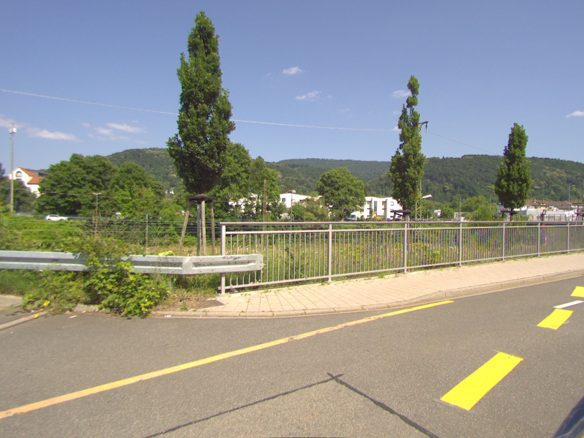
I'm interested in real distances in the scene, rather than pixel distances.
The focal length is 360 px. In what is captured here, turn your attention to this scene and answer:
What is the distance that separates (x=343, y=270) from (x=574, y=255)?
10.1m

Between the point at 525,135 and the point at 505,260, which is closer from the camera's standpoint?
the point at 505,260

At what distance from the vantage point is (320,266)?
27.6ft

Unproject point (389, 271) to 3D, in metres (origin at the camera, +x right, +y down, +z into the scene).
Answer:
(2.64, 1.37, 9.75)

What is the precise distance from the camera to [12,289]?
6.16m

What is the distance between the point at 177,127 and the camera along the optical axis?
29.5ft

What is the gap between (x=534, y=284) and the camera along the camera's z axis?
26.7 ft

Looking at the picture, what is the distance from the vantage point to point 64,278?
6.32 meters

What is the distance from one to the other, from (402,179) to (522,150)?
7376 millimetres

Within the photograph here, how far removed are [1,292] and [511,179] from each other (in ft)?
57.7

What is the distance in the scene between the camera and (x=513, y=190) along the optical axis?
15934 mm

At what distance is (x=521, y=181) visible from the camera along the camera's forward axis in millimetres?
15579

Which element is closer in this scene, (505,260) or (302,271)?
(302,271)

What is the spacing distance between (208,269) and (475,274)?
6.46 meters

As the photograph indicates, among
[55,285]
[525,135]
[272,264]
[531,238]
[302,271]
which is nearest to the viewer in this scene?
[55,285]

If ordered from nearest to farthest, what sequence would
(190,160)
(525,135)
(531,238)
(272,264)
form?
(272,264), (190,160), (531,238), (525,135)

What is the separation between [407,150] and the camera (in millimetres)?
11855

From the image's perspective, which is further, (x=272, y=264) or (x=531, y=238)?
(x=531, y=238)

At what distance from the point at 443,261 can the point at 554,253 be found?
287 inches

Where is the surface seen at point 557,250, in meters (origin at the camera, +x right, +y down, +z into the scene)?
(10.31, 1.17, 13.69)

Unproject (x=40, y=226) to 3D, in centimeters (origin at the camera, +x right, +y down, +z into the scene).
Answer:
(-5296, 158, 7845)

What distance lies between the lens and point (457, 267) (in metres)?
10.2

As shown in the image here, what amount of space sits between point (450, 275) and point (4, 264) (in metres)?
9.06
